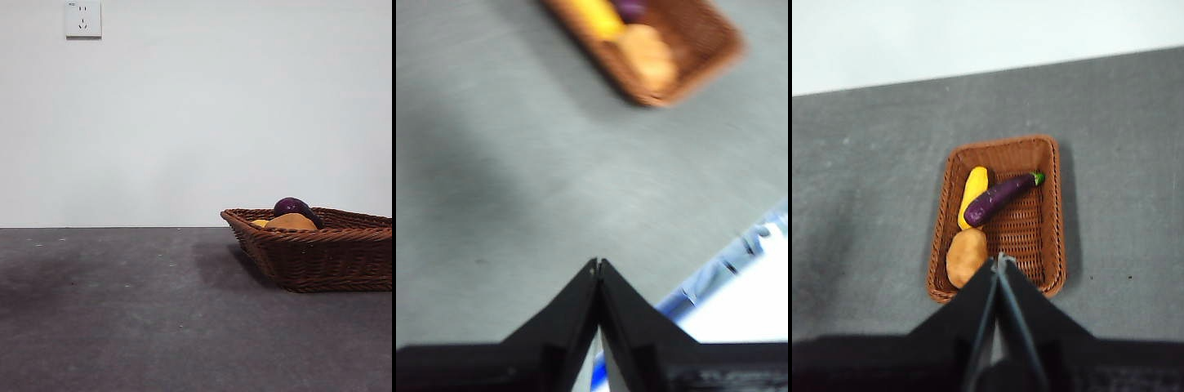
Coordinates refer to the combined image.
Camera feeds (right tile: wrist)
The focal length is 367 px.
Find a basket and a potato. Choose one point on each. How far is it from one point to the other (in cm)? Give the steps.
Basket: pixel (1053, 211), depth: about 52.9 cm
Potato: pixel (966, 257), depth: about 50.4 cm
Gap across the image: about 13.7 cm
Depth gap = 52.9 - 50.4 = 2.5 cm
Distance = sqrt(gap across the image^2 + depth gap^2) = sqrt(13.7^2 + 2.5^2) = 13.9 cm
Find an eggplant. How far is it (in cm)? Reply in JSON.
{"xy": [1001, 198], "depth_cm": 55.3}
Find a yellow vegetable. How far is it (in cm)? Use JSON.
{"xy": [972, 194], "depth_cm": 56.9}
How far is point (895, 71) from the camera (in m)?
0.888
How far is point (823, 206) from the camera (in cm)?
71.5
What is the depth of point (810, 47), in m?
0.854
